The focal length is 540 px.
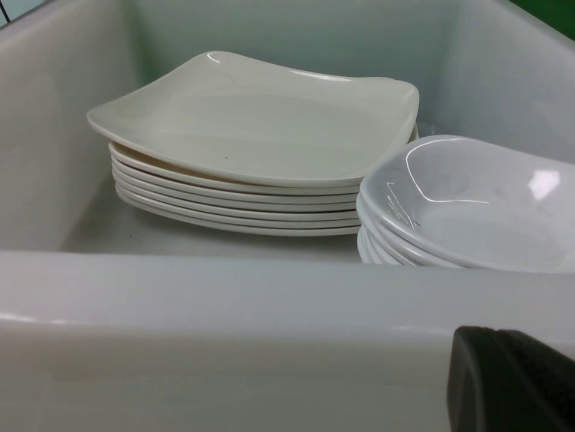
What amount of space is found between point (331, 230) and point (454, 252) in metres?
0.145

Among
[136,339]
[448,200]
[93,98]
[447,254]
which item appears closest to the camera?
[136,339]

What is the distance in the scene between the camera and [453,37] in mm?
572

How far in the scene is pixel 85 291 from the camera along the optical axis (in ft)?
0.494

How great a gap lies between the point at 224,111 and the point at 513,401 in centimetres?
44.0

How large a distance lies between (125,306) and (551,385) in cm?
10.5

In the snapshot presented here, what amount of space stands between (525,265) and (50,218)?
31.5 centimetres

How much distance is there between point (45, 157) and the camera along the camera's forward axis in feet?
1.262

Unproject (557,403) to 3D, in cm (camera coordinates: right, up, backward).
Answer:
(4.4, -3.1, -8.9)

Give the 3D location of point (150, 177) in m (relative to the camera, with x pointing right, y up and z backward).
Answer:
(-0.096, 0.027, -0.382)

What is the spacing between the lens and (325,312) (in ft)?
0.485

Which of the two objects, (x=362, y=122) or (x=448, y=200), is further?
(x=362, y=122)

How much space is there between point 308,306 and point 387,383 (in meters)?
0.030

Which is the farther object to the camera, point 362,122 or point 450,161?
point 362,122

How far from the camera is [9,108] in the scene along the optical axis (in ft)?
1.124

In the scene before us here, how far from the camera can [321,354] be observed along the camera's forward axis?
0.470ft

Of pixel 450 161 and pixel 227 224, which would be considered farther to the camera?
pixel 227 224

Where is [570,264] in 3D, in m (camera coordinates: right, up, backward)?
(0.134, -0.023, -0.257)

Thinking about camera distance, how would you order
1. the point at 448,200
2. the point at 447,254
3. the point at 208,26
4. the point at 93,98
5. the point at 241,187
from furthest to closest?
the point at 208,26 > the point at 93,98 > the point at 241,187 > the point at 448,200 > the point at 447,254

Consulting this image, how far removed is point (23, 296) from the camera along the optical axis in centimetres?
14.9

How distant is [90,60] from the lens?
45.9 cm

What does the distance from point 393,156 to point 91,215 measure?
256mm

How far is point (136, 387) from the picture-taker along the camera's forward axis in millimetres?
152
